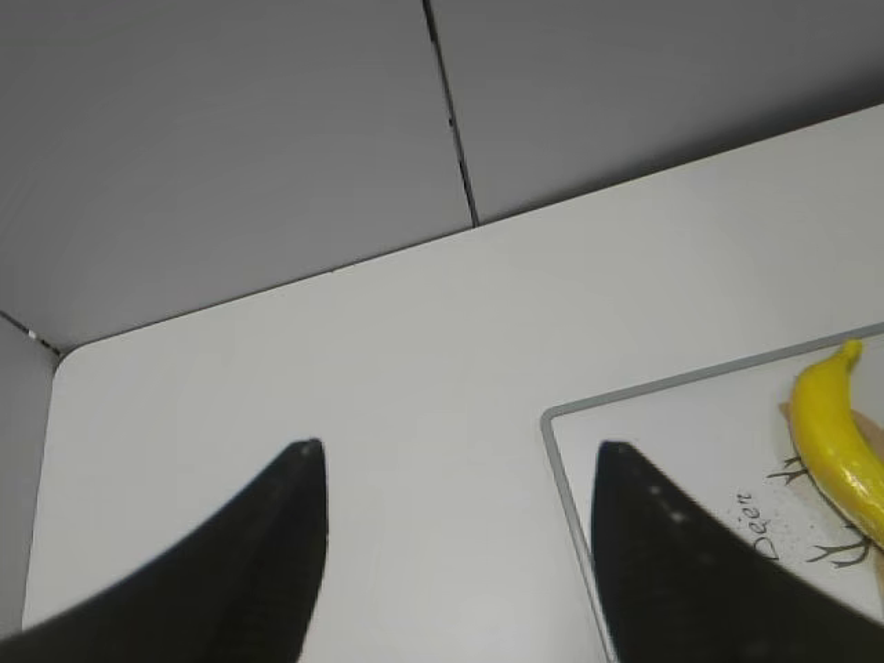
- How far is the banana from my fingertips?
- Roughly 370 mm
